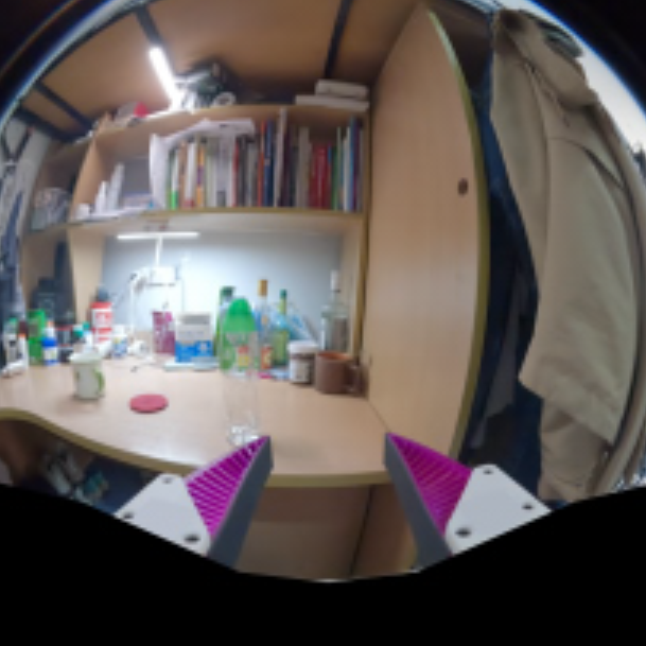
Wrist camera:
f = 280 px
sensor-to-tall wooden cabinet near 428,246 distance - 0.397 m.
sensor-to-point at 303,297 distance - 1.069 m.
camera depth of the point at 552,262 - 0.183 m.
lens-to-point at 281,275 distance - 1.050 m.
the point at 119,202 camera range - 0.732 m.
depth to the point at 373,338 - 0.656 m.
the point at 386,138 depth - 0.567 m.
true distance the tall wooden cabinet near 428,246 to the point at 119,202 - 1.021 m.
